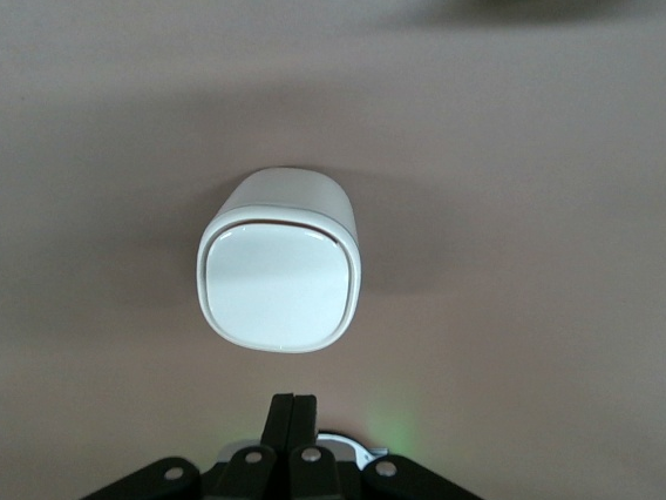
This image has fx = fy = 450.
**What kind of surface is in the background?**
It is a plain, smooth surface in a greyish-beige tone.

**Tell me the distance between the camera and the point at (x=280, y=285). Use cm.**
36.2

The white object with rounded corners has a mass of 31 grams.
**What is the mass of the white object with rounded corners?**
Its mass is 31 grams.

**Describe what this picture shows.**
A white container-like object with rounded corners and a flat, glossy end sits on a plain pale surface, with black gripper parts and part of another pale object at the bottom edge.

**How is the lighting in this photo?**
The lighting is rather dim and soft, with blurry shadows and a faint green glow near the bottom.

